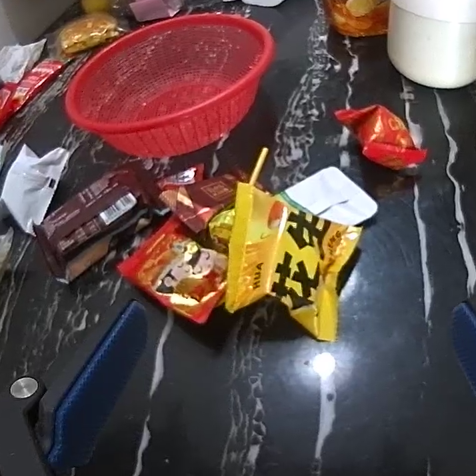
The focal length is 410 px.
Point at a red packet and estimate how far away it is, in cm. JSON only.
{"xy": [387, 143], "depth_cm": 27.0}
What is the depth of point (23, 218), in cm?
27.1
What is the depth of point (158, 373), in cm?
20.5
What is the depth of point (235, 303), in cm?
19.9
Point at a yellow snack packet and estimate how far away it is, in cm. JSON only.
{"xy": [291, 255], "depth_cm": 21.1}
